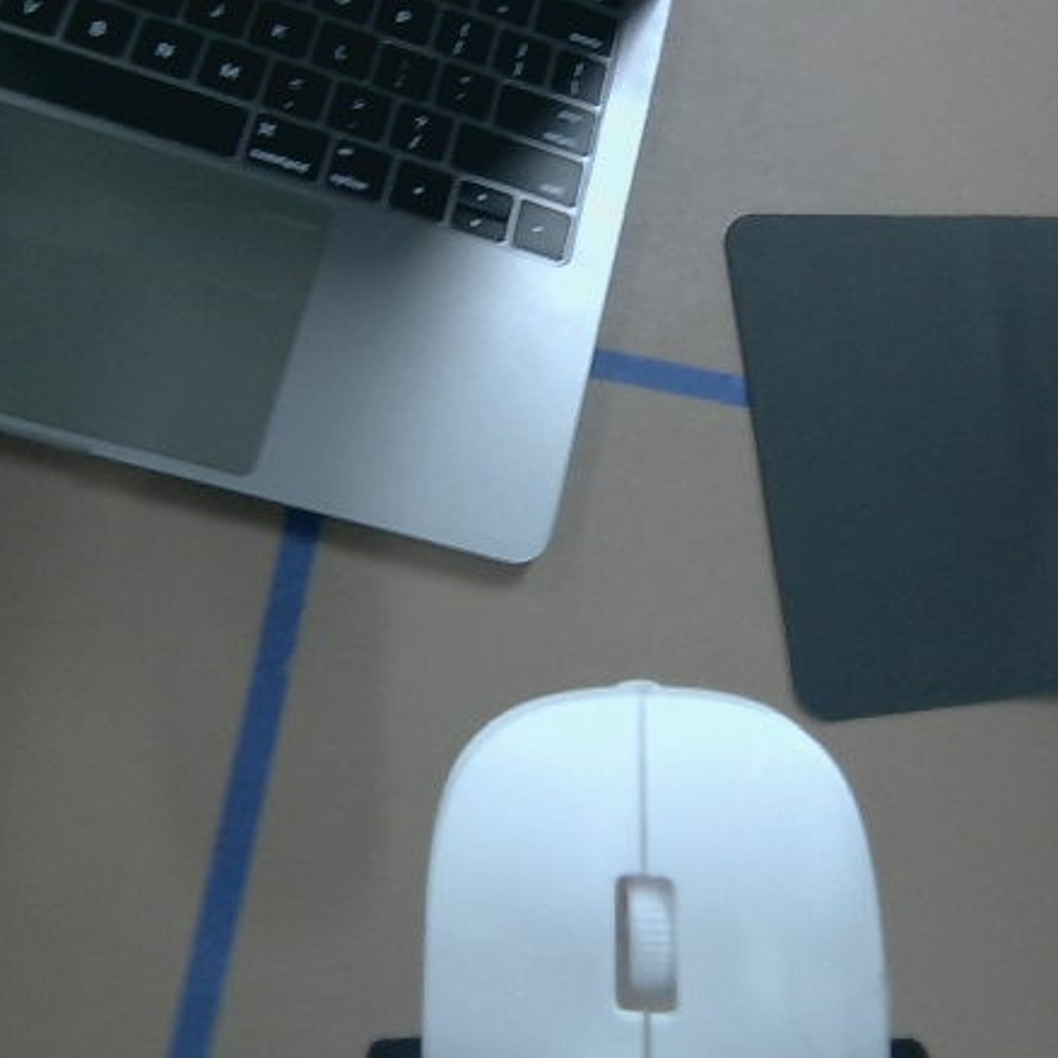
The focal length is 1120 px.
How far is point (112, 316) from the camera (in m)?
0.307
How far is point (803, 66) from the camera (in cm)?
39.0
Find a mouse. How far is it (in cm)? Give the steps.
Position in the image: (654, 883)
Endpoints: (430, 870), (873, 870)
Size in pixels = 873 - 430 = 443 px
True size ~ 5.1 cm
Depth = focal length * true size / size in pixels = 1120 * 5.1 / 443 = 12.9 cm
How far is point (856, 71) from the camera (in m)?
0.395
